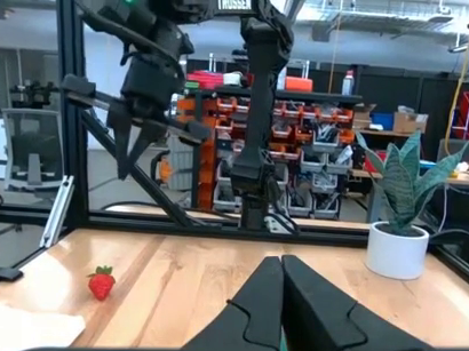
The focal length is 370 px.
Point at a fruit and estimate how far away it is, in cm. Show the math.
Location: (102, 281)
Edge pixels: (101, 266), (101, 300)
Size in pixels = 300 − 266 = 34 px
True size ≈ 4.4 cm
Depth = focal length × true size / size in pixels = 370 × 4.4 / 34 = 47.9 cm
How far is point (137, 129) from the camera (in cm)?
46.5
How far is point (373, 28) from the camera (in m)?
4.54
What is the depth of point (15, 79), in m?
4.25
